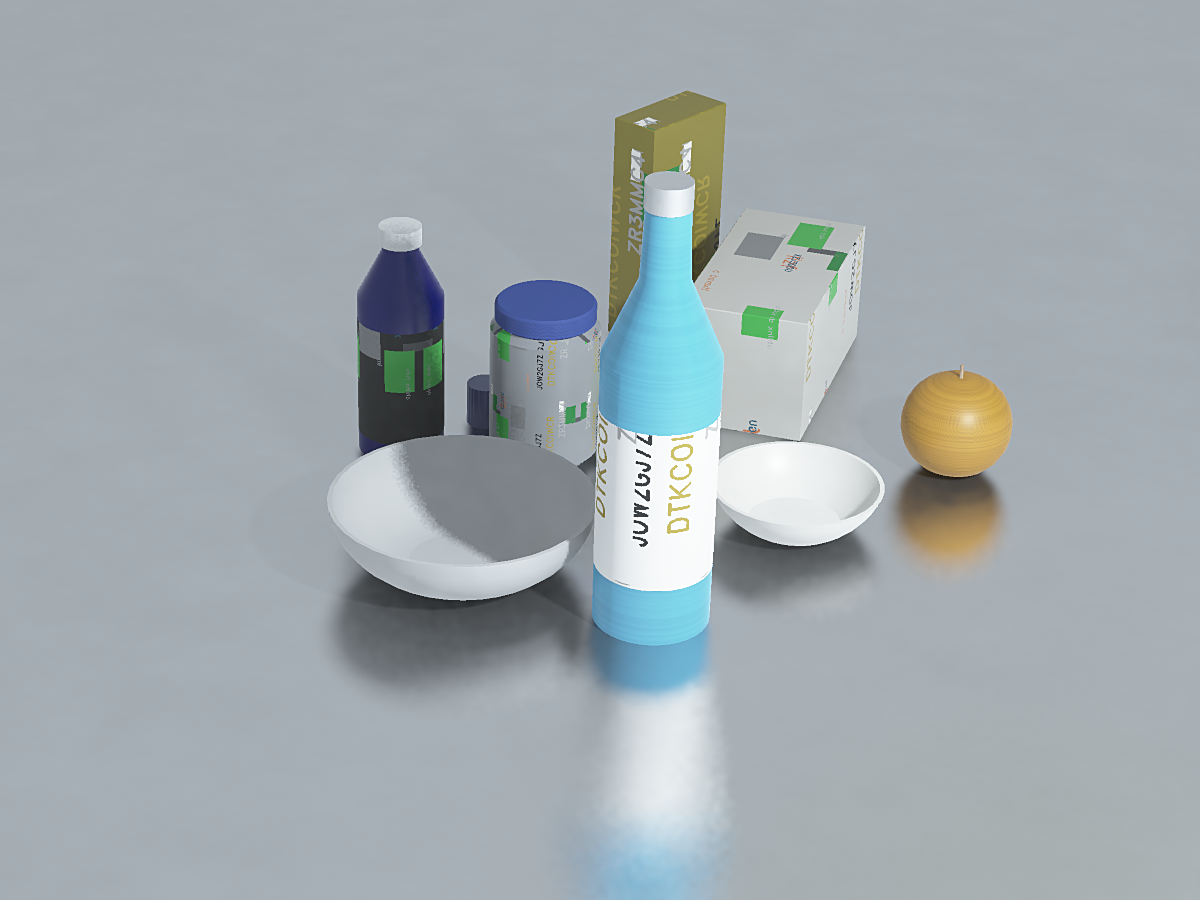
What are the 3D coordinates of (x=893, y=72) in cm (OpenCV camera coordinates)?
(28.7, -36.9, 265.0)

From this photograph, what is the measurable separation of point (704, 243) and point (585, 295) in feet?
0.781

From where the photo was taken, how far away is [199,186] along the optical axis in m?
2.348

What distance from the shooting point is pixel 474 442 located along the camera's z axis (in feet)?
6.062

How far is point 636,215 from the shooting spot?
2.053 meters

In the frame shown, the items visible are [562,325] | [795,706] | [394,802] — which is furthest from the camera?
[562,325]

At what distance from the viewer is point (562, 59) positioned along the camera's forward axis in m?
2.655

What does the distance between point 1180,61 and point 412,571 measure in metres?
1.303

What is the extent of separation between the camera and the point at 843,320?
205.4 cm

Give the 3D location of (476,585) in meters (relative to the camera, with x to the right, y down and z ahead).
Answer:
(-0.078, 0.085, 1.706)

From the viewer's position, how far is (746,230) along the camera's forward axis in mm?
2063

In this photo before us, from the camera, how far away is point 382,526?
1.814 meters

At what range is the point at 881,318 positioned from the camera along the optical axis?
2153 mm

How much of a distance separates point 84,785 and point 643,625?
36.5 cm

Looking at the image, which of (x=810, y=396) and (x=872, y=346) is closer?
(x=810, y=396)

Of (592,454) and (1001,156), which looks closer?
(592,454)

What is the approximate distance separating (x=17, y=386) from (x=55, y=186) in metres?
0.381
